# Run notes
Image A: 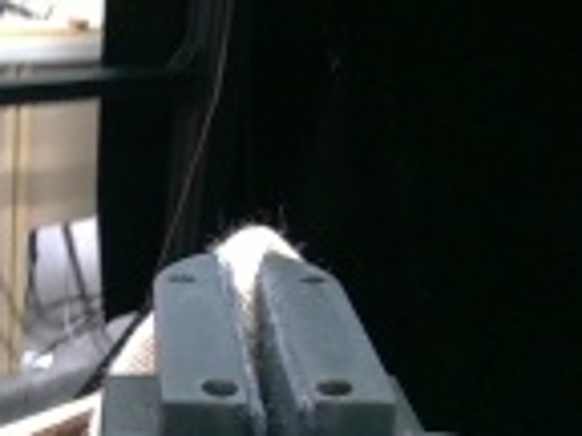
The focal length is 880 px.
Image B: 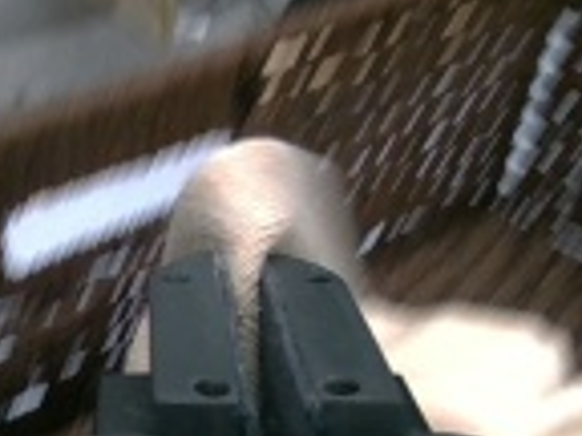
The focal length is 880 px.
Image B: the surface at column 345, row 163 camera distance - 0.31 m
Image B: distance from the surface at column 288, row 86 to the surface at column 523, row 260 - 0.14 m
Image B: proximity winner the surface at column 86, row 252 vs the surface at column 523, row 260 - the surface at column 86, row 252
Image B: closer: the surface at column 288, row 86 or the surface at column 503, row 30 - the surface at column 288, row 86
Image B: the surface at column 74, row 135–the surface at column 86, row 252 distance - 0.04 m
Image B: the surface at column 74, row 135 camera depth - 0.23 m
